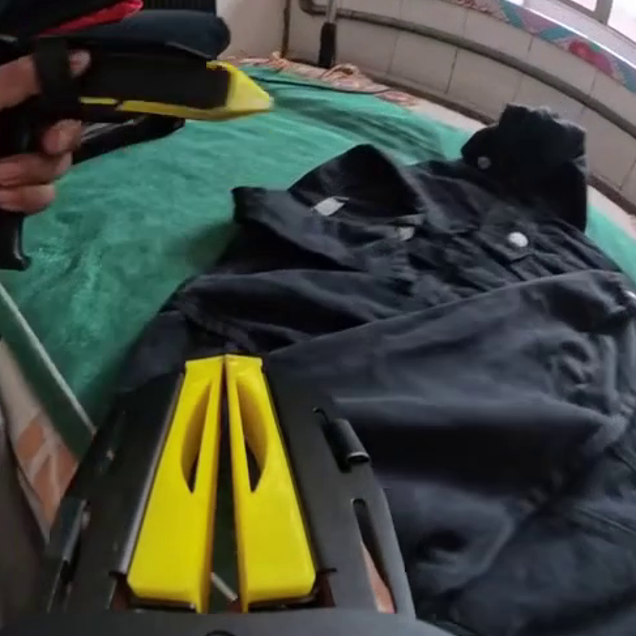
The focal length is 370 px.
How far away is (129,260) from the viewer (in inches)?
24.60

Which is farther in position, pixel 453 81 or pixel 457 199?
pixel 453 81

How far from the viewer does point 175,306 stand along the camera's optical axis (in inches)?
19.47

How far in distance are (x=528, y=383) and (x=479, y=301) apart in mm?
173

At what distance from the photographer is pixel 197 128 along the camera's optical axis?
3.621 feet

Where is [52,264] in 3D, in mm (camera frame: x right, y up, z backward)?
(-506, 124, -591)

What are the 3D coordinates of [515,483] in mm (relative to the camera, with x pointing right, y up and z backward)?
(273, -203, -428)

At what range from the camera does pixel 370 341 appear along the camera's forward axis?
1.719 feet

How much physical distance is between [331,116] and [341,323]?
1.066 meters

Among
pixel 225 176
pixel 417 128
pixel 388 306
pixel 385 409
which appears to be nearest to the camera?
pixel 385 409

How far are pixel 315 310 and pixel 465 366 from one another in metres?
0.246

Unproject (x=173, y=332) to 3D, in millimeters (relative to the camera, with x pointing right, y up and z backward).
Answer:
(-197, -16, -474)

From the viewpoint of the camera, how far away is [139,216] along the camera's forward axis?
0.732 meters

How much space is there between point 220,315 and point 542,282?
72.2 cm

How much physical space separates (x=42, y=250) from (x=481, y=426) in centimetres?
84.5

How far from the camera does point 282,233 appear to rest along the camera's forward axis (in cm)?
65.9

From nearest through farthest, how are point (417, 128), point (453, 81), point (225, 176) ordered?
point (225, 176) → point (417, 128) → point (453, 81)

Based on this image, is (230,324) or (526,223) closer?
(230,324)

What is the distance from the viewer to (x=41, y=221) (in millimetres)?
673

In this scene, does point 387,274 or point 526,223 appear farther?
point 526,223

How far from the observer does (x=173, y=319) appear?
48.5cm

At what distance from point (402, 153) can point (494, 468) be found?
1019 mm

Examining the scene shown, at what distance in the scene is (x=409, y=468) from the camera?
16.14 inches
